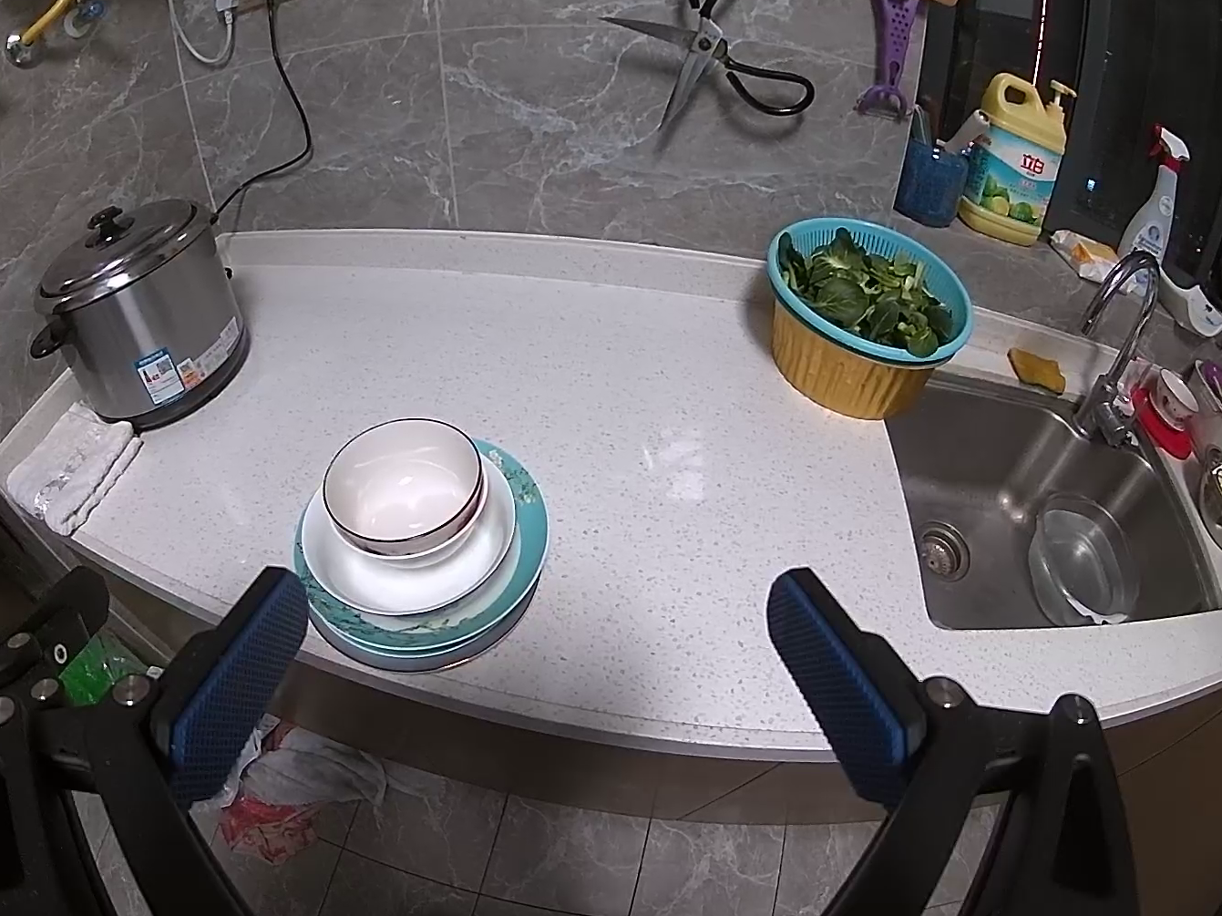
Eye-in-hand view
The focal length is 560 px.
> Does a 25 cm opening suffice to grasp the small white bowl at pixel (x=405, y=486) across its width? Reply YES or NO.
YES.
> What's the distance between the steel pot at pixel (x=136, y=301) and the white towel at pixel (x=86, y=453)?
About 20.4 cm.
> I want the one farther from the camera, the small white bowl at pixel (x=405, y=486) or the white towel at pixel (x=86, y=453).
The white towel.
